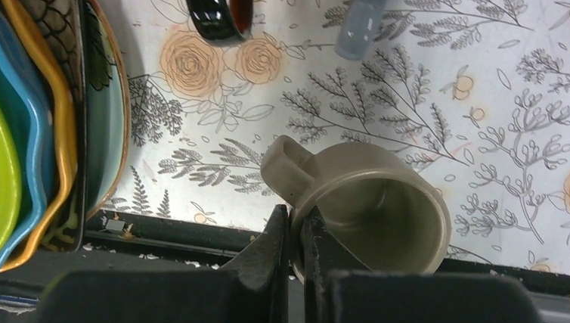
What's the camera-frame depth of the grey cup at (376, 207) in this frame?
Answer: 16.5 cm.
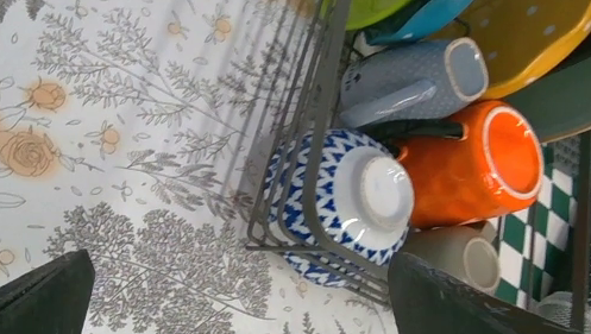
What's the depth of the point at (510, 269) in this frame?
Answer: 53.3 cm.
